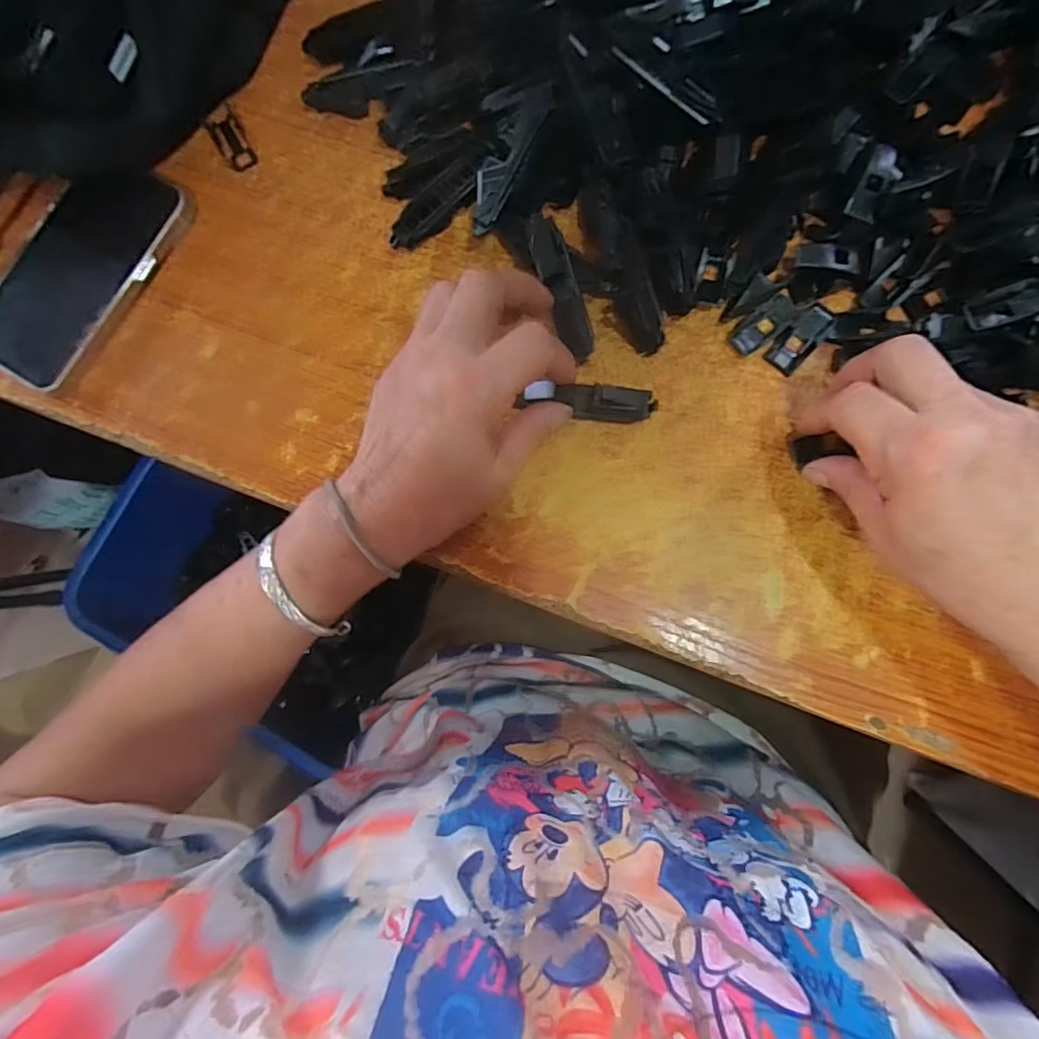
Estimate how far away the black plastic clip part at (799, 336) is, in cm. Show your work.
Edges: (828, 311), (773, 367)
Real size ~ 4.4 cm
Size in the image = sqrt((828 - 773)**2 + (367 - 311)**2) = 78 px
Focal length ~ 540 px
Depth = focal length * real size / size in the image = 540 * 4.4 / 78 = 30.5 cm
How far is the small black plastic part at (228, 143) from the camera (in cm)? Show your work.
Edges: (218, 111), (253, 167)
Real size ~ 4.2 cm
Size in the image = sqrt((253 - 218)**2 + (167 - 111)**2) = 66 px
Depth = focal length * real size / size in the image = 540 * 4.2 / 66 = 34.4 cm
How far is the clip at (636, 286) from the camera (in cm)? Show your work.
Edges: (619, 217), (659, 350)
Real size ~ 7.6 cm
Size in the image = sqrt((659 - 619)**2 + (350 - 217)**2) = 139 px
Depth = focal length * real size / size in the image = 540 * 7.6 / 139 = 29.5 cm
